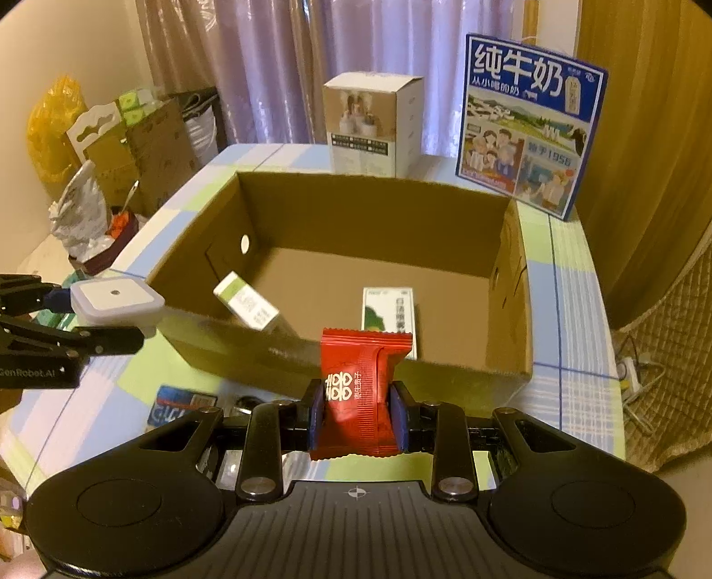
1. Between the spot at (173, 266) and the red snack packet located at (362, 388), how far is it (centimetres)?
25.1 cm
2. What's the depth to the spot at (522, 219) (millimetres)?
471 mm
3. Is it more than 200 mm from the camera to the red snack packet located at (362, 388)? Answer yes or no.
no
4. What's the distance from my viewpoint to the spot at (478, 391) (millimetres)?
204 mm
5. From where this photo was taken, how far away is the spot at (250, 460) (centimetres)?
6.3 cm
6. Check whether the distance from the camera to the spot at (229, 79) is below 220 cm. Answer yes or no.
yes
